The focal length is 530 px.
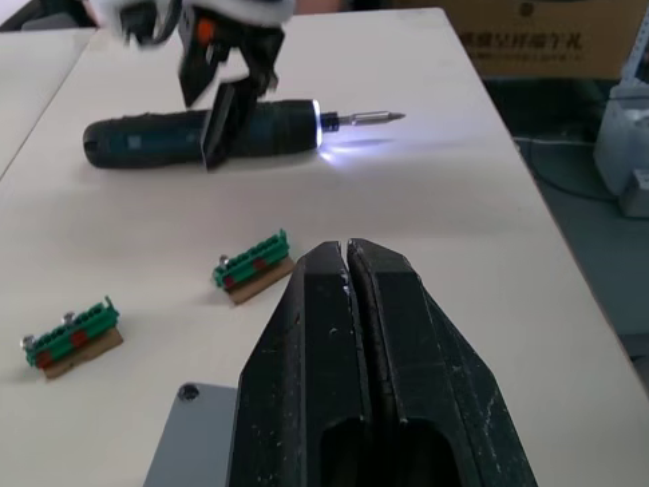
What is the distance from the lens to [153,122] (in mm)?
361

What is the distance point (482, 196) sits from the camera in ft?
1.196

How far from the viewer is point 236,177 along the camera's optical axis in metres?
0.375

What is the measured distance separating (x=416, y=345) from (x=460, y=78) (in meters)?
0.459

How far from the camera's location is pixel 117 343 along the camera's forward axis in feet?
0.924

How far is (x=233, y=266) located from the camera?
0.991ft

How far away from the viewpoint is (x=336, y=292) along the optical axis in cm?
7.4

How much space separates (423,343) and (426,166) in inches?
13.11

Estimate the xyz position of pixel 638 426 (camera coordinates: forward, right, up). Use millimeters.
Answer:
(252, 144, -84)

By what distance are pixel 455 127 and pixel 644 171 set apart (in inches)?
42.34

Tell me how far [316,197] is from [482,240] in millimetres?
111

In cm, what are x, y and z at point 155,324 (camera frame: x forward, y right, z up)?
(29.2, -9.5, -4.5)

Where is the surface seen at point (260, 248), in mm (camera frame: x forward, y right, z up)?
(307, -38, -3)

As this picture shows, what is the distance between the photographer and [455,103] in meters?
0.448

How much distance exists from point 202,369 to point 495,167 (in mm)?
251

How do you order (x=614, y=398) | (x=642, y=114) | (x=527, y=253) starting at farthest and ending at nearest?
(x=642, y=114) → (x=527, y=253) → (x=614, y=398)

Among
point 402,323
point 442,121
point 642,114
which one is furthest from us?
point 642,114

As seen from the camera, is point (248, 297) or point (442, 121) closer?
point (248, 297)

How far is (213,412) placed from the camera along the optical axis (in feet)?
0.637

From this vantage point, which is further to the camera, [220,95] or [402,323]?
[220,95]

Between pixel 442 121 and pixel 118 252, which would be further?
pixel 442 121

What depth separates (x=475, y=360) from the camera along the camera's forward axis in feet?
0.225

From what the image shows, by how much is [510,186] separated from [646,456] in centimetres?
18.6
